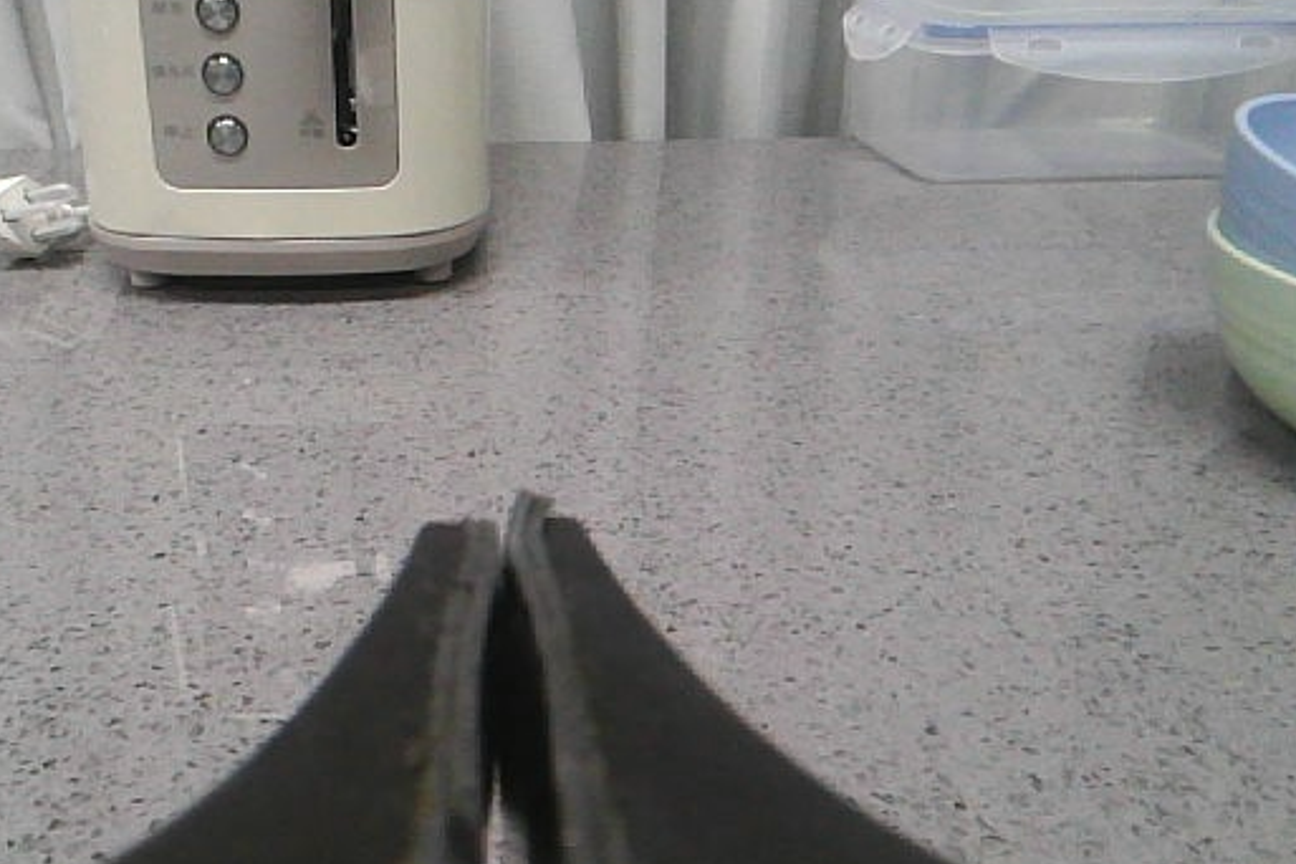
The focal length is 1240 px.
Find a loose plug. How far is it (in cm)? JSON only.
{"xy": [16, 213], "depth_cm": 47.5}
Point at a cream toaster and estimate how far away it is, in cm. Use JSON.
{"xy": [271, 16], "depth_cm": 40.7}
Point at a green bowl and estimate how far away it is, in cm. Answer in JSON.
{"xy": [1261, 309], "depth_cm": 32.0}
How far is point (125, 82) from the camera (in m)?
0.419
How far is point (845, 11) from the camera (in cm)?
71.4
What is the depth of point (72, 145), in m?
0.672
